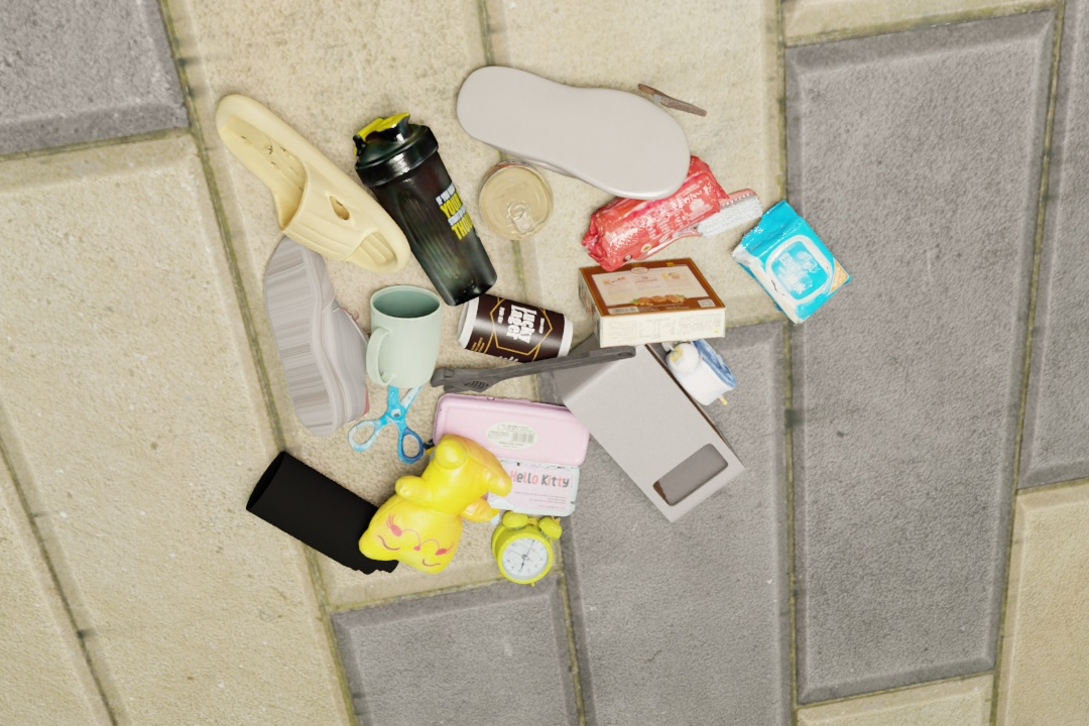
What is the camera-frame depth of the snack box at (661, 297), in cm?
108.4
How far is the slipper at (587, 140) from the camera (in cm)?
104.4
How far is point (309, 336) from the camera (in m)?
1.054
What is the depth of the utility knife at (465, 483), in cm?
122.5
